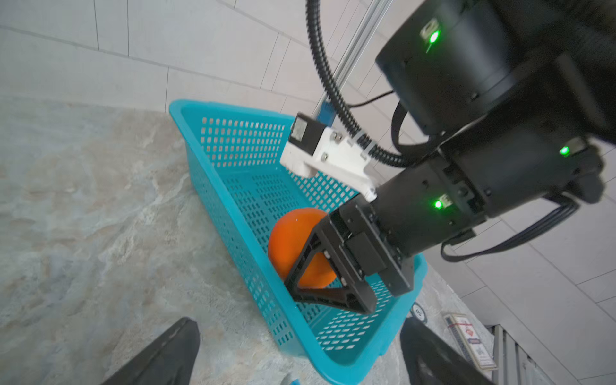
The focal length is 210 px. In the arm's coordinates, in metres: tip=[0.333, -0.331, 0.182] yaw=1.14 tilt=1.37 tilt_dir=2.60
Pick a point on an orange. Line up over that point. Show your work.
Orange: at (294, 226)
Where the gripper would land: below the image
Error right in the image ≈ 0.021 m
Error up in the image ≈ 0.110 m
Image right, in the arm's axes = (cos(yaw), sin(yaw)) = (cos(1.14), sin(1.14)) = (0.418, 0.909)
Image up, in the arm's axes = (-sin(yaw), cos(yaw)) = (-0.909, 0.418)
Move = error right × image right + error up × image up = 0.021 × (0.418, 0.909) + 0.110 × (-0.909, 0.418) = (-0.091, 0.065) m
Goal = tip + move = (0.333, -0.331) + (-0.091, 0.065) = (0.242, -0.266) m
Distance to move = √((-0.091)² + 0.065²) = 0.112 m
Already lined up (within 0.02 m)? 0.112 ≥ 0.02, so no
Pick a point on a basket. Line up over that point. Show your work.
Basket: at (249, 190)
Where the gripper would land: below the image
Error right in the image ≈ -0.019 m
Error up in the image ≈ 0.271 m
Image right, in the arm's axes = (cos(yaw), sin(yaw)) = (cos(1.14), sin(1.14)) = (0.418, 0.909)
Image up, in the arm's axes = (-sin(yaw), cos(yaw)) = (-0.909, 0.418)
Move = error right × image right + error up × image up = -0.019 × (0.418, 0.909) + 0.271 × (-0.909, 0.418) = (-0.254, 0.096) m
Goal = tip + move = (0.333, -0.331) + (-0.254, 0.096) = (0.079, -0.235) m
Distance to move = √((-0.254)² + 0.096²) = 0.272 m
Already lined up (within 0.02 m)? 0.272 ≥ 0.02, so no
